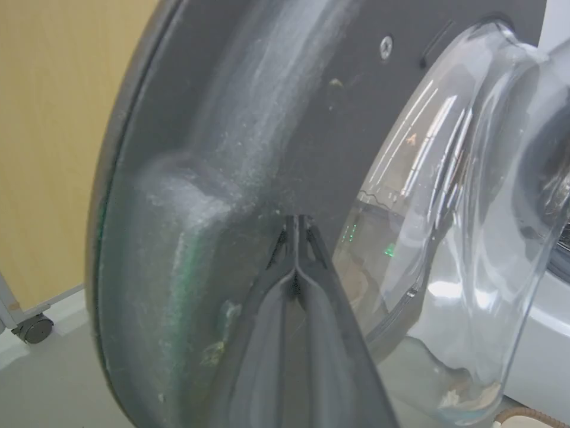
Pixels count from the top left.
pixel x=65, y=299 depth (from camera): 32 in
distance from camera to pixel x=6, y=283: 26 in
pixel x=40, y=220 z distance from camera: 26 in
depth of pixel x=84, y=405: 23 in
